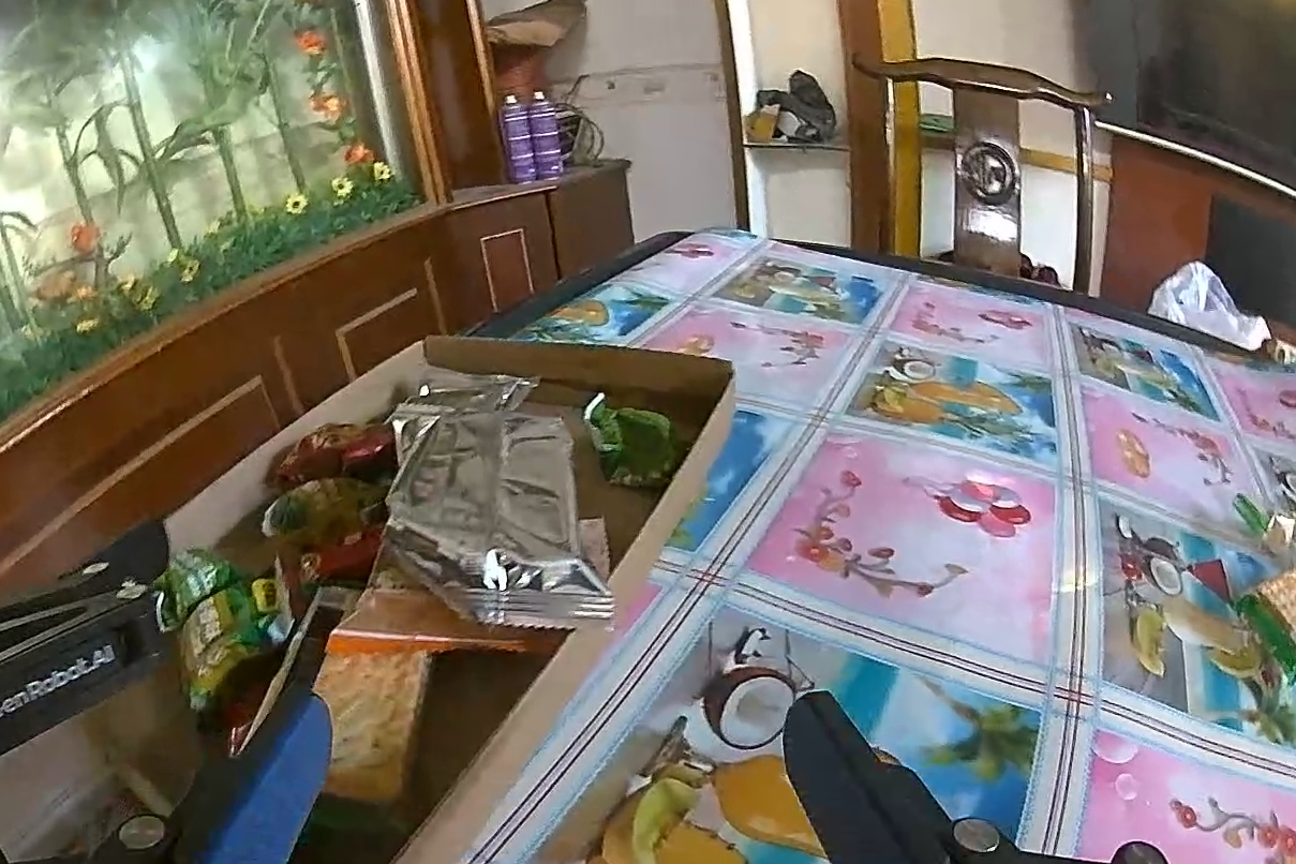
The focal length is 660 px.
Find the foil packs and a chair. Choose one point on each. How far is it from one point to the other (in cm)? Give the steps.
Foil packs: pixel (492, 506), depth ≈ 20.4 cm
Chair: pixel (985, 174), depth ≈ 82.0 cm
Offset in the image plane ≈ 93.6 cm
Depth offset = 82.0 − 20.4 = 61.6 cm
Distance = √(offset in the image plane² + depth offset²) = √(93.6² + 61.6²) = 112.1 cm
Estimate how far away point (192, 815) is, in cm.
7.2
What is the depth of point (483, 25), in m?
1.243
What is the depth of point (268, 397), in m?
1.082
